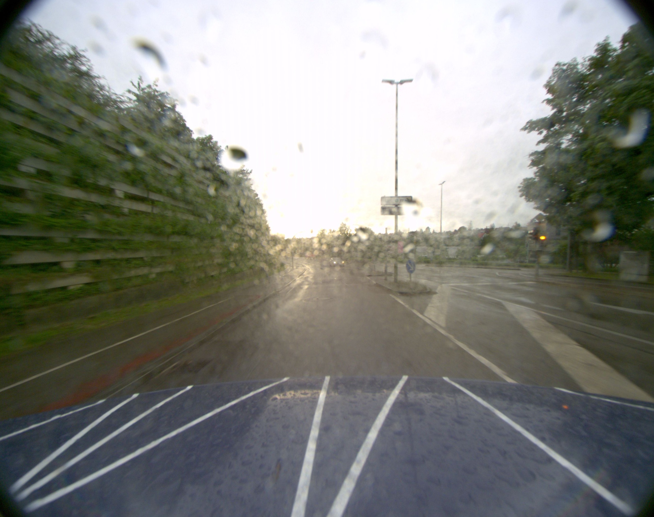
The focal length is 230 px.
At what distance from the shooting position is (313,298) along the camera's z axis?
31.6 ft

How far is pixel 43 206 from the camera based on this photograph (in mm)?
5382

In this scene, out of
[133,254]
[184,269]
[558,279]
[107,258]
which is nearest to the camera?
[107,258]

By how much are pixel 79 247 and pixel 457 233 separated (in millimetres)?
31545

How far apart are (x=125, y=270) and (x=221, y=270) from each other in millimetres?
6159

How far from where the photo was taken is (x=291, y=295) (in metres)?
10.6

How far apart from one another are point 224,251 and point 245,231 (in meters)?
7.80

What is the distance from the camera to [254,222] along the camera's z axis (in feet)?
78.4

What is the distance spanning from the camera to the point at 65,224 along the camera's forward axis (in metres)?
5.74

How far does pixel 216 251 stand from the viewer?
42.9 feet

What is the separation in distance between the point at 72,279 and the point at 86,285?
0.37 meters

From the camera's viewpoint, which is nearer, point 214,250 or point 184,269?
point 184,269

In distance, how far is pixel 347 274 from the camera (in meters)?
22.4

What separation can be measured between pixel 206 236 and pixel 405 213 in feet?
34.0

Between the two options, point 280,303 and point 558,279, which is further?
point 558,279

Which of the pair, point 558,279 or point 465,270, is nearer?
point 558,279

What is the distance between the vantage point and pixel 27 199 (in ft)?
17.8

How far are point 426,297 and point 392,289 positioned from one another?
165cm

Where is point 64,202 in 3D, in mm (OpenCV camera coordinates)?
(-7050, -1576, 6140)

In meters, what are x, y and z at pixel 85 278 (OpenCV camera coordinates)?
(-6.23, 0.44, 5.91)

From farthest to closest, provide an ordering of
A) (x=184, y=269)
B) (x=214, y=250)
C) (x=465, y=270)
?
(x=465, y=270) → (x=214, y=250) → (x=184, y=269)

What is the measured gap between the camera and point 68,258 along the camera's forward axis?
222 inches

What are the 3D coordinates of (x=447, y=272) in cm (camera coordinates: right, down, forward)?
(1093, 105, 2103)
